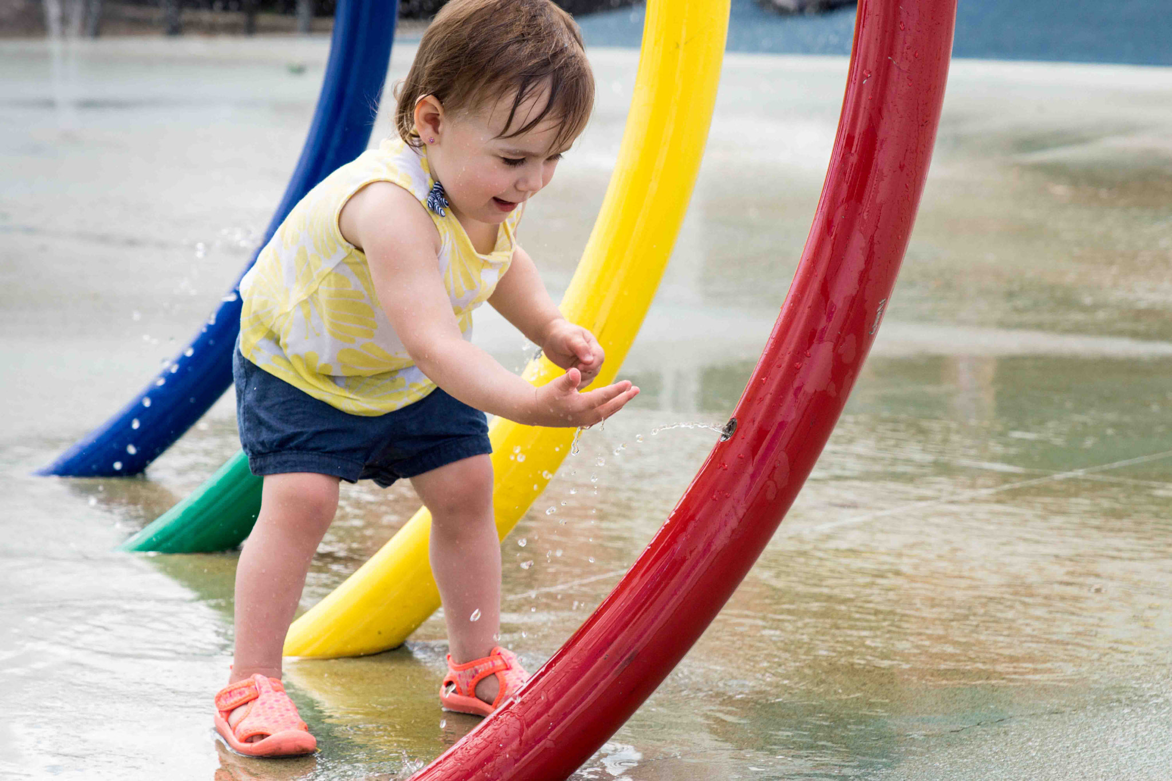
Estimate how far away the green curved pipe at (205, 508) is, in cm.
512.5
